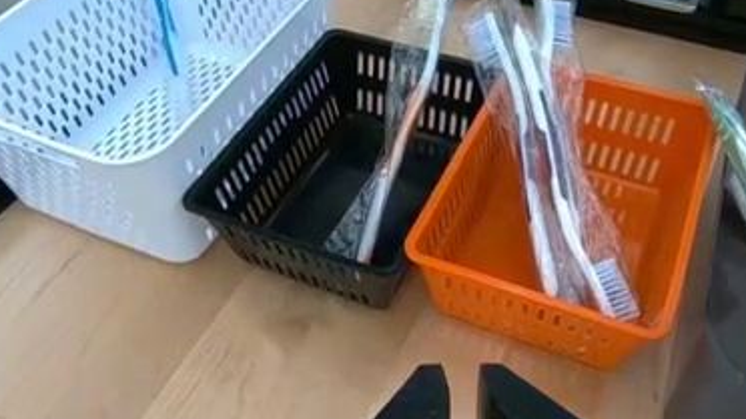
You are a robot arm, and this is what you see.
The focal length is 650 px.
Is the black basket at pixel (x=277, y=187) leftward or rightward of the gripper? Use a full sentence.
Relative to my fingers, the black basket at pixel (x=277, y=187) is on my left.
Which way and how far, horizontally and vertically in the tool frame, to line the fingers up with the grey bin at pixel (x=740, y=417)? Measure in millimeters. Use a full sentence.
In gripper coordinates, pointing the fingers straight at the grey bin at pixel (x=740, y=417) calls for a shift of 110 mm to the right and 69 mm down.
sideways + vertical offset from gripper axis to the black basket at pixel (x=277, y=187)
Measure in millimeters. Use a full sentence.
In gripper coordinates, pointing the fingers straight at the black basket at pixel (x=277, y=187) calls for a shift of 77 mm to the left and 23 mm down.
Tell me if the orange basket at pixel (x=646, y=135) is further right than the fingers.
yes
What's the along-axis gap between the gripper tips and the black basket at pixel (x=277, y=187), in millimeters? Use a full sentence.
Only counting the approach direction, the black basket at pixel (x=277, y=187) is forward of the fingertip plane by 260 mm.
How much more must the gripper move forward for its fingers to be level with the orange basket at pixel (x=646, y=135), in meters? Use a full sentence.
The along-axis distance from the fingertips to the orange basket at pixel (x=646, y=135) works out to 0.253 m.
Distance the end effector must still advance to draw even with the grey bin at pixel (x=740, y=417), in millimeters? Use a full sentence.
Along the tool axis, the grey bin at pixel (x=740, y=417) sits beyond the tool tip by 98 mm.
